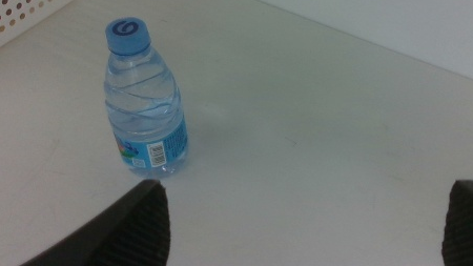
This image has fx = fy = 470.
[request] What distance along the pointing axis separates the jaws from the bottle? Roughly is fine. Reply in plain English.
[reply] 27cm.
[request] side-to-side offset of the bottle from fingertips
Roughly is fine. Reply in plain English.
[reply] Probably 12cm left.
